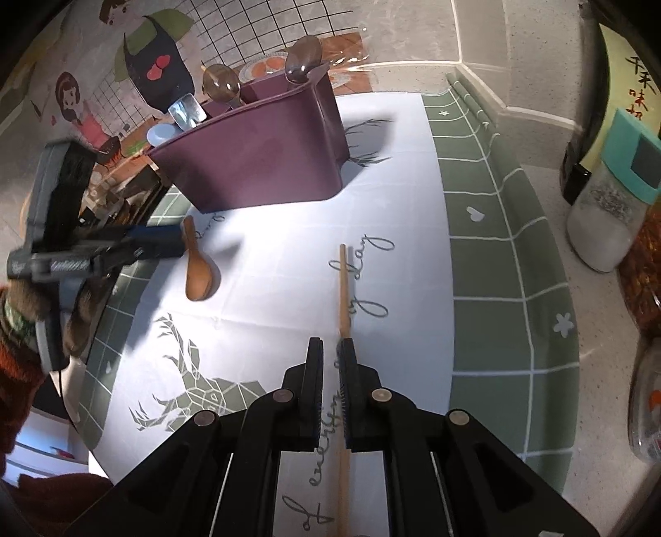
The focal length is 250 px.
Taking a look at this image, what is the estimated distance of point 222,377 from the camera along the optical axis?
15.8 centimetres

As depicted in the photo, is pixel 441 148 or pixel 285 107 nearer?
pixel 285 107

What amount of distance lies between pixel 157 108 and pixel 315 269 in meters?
0.581

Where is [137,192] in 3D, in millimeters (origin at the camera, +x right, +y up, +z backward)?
(-396, 182, -391)

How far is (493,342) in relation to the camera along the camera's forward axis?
121 mm

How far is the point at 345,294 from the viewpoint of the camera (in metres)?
0.165

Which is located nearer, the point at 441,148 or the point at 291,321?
the point at 291,321

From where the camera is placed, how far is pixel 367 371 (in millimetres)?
93

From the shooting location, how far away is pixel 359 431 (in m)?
0.065

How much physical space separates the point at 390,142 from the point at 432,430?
0.877ft

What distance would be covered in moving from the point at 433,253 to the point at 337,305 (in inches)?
2.91

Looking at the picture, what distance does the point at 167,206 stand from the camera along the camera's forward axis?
1.013 feet

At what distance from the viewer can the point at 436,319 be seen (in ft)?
0.457

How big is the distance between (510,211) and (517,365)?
0.114 metres

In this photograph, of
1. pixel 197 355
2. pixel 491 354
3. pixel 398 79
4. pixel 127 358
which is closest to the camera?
pixel 491 354

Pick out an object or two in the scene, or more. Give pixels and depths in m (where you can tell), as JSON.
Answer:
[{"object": "chopstick", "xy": [342, 289], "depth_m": 0.167}, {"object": "tabletop", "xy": [599, 330]}]

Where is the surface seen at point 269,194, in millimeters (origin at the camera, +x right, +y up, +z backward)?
(-56, 81, -224)

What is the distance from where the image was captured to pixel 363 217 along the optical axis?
0.196 meters
